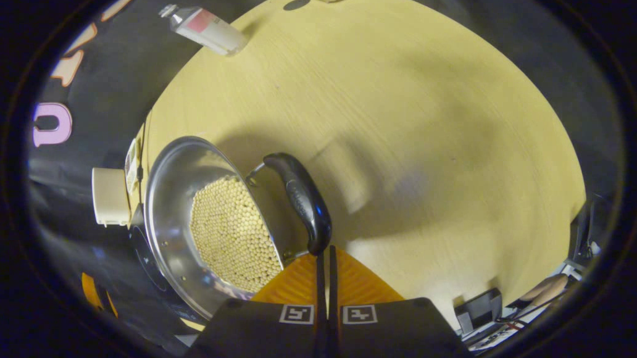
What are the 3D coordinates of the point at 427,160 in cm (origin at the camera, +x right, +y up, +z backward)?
(10.1, 1.9, -16.3)

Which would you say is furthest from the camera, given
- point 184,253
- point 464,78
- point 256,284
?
point 184,253

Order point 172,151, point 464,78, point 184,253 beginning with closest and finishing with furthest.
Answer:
point 464,78, point 172,151, point 184,253

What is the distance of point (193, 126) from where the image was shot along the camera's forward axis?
298mm

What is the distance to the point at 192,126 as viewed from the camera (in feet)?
0.986

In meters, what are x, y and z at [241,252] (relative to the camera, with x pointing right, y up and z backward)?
(-0.106, -0.114, -0.241)

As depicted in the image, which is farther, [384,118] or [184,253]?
[184,253]

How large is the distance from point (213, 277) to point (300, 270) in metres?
0.255

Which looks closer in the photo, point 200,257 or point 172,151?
point 172,151

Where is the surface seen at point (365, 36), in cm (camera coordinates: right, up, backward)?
(5.8, 20.5, -18.5)

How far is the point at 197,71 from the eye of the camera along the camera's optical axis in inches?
12.60

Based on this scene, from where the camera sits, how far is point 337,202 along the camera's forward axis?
0.196 metres

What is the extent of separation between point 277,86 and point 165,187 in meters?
0.240

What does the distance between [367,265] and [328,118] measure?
0.586ft

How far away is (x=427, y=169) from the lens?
6.41 inches

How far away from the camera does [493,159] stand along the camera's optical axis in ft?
0.441

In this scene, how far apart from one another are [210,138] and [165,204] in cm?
14.6

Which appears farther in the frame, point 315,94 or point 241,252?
point 241,252

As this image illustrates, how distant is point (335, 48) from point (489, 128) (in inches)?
8.27

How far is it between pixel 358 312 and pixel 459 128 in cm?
18.8

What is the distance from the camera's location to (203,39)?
20.7cm

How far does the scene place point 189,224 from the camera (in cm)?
27.4

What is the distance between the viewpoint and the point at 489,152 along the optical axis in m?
0.136
